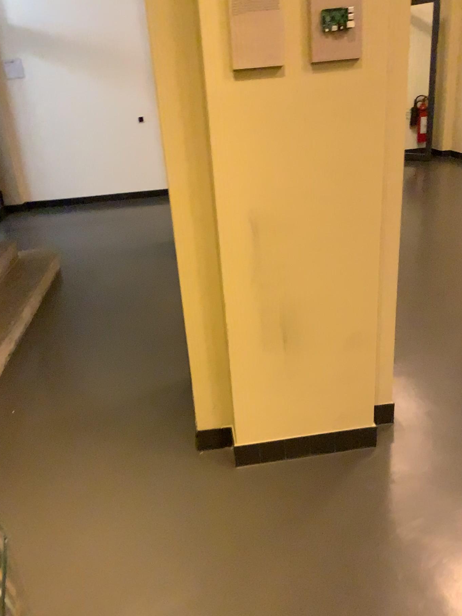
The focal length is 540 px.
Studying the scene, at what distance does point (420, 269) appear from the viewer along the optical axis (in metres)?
3.99

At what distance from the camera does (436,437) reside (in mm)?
2172

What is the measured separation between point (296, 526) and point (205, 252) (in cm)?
97

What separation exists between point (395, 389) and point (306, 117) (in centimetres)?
147

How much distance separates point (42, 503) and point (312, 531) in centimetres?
98

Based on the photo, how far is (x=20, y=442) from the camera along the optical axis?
2.35 meters

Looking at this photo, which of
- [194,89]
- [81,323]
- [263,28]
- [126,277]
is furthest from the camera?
[126,277]

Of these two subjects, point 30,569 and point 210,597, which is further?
point 30,569

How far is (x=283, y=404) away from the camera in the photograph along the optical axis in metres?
2.02

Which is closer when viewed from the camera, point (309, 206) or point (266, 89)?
point (266, 89)

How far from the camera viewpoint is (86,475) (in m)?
2.12

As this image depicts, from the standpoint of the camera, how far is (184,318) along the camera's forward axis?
2015 millimetres

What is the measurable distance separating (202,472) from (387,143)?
1.38m

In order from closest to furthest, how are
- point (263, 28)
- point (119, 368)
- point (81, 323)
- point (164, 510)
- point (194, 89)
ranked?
1. point (263, 28)
2. point (194, 89)
3. point (164, 510)
4. point (119, 368)
5. point (81, 323)

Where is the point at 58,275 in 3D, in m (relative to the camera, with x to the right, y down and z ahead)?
(-1.39, -0.26, 4.32)

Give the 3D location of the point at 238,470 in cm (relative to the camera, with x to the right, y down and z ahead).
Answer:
(3, 63, 208)

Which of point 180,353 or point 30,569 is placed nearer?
point 30,569

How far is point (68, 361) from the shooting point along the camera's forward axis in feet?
9.93

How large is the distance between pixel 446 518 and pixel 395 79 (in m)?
1.47

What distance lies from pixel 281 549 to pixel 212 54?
152 centimetres

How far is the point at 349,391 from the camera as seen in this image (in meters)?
2.07

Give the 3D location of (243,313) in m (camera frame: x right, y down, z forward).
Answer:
(0.04, 0.02, 1.86)

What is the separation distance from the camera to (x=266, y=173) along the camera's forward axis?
66.4 inches
